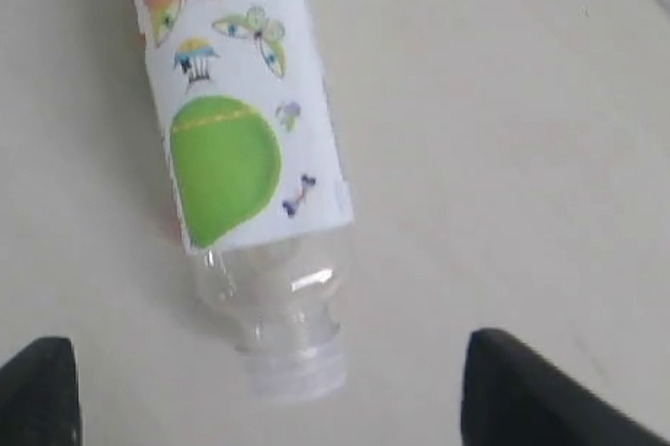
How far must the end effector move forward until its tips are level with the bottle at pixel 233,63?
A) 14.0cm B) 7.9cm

A

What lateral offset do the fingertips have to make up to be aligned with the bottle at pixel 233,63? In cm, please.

1.0cm to the left

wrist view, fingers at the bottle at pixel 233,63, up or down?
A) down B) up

B

